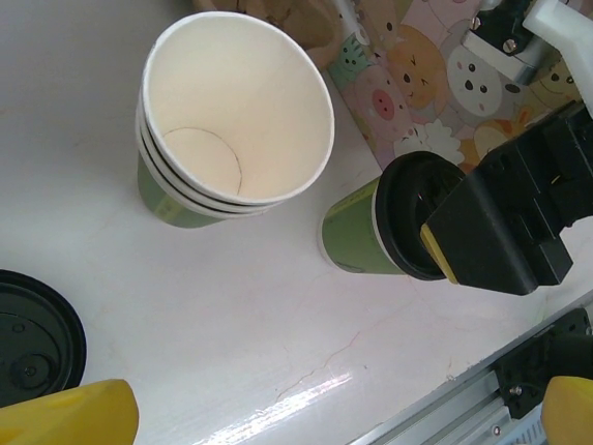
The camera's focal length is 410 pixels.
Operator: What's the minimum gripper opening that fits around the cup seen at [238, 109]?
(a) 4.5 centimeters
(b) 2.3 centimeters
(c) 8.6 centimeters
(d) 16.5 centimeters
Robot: (c) 8.6 centimeters
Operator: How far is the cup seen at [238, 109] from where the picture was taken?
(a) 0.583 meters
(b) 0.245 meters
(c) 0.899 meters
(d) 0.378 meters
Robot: (b) 0.245 meters
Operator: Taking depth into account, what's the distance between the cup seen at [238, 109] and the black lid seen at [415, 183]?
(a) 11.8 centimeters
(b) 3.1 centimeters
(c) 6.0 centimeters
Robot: (a) 11.8 centimeters
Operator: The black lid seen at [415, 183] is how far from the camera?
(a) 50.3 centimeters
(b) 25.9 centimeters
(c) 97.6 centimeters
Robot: (b) 25.9 centimeters
